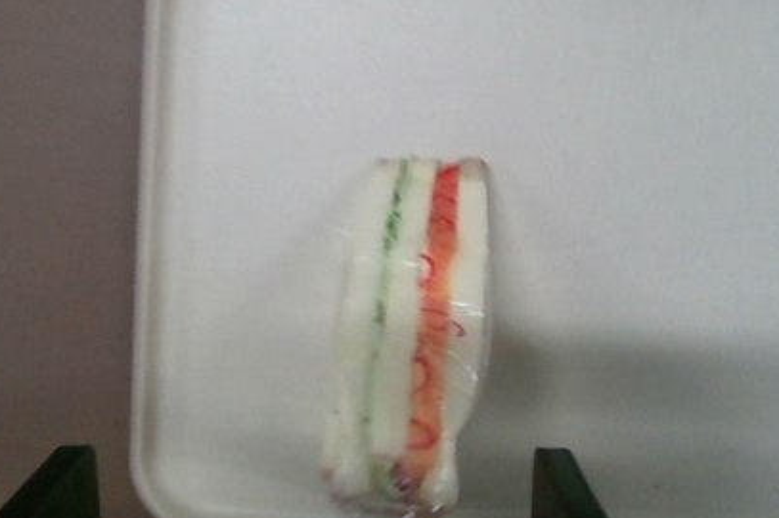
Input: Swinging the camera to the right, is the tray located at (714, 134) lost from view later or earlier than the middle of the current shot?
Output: Later.
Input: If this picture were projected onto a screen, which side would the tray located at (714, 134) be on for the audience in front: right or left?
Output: Right.
